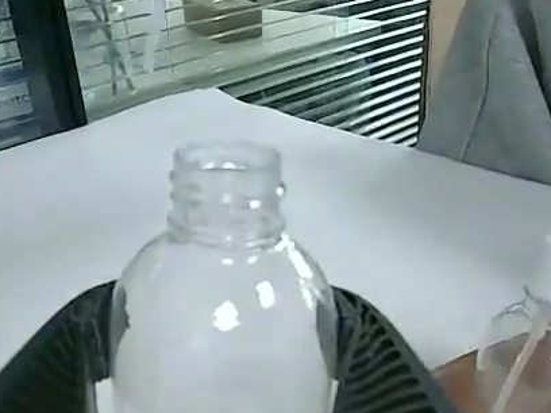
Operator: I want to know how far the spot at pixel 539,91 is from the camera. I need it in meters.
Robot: About 0.515 m
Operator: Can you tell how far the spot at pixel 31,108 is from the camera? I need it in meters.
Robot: About 0.889 m
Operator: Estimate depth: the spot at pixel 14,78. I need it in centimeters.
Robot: About 86.2 cm
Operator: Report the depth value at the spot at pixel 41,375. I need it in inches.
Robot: About 3.9 in
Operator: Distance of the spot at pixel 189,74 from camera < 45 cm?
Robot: No
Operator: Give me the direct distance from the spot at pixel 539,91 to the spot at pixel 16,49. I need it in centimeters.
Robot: About 68.4 cm
